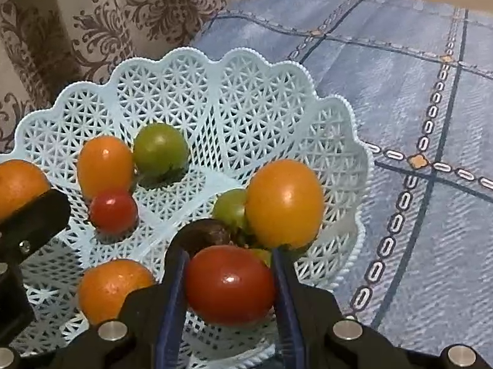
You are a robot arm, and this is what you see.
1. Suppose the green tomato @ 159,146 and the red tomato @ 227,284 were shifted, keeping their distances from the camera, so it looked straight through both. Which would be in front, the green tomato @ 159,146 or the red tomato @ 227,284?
the red tomato
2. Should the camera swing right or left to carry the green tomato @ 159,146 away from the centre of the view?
right
